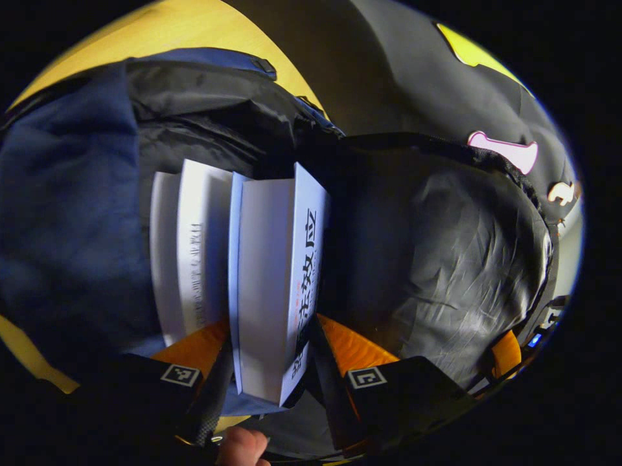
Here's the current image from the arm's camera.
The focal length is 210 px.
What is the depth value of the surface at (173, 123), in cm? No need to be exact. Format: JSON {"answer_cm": 9}
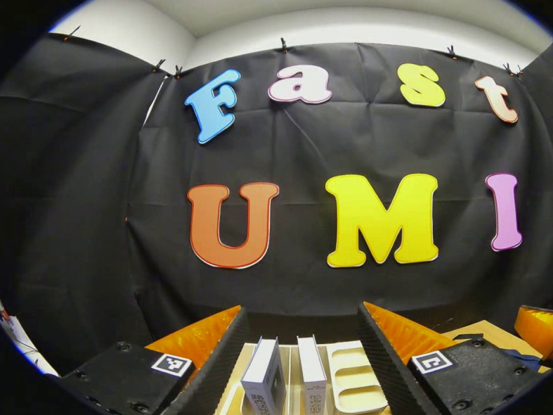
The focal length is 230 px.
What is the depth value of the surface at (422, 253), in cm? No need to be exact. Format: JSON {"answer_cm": 51}
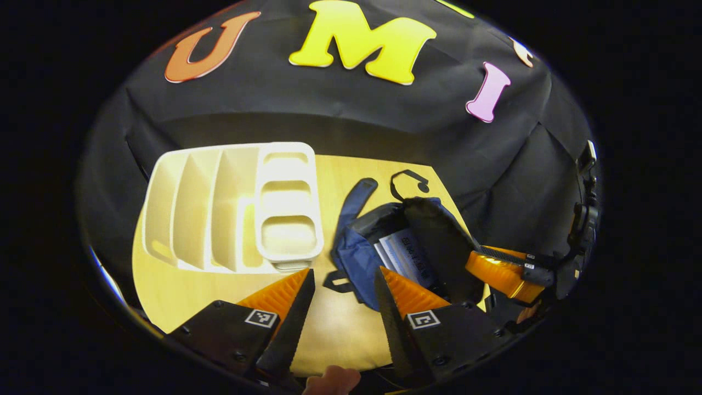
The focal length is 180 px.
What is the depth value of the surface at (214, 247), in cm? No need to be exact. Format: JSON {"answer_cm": 22}
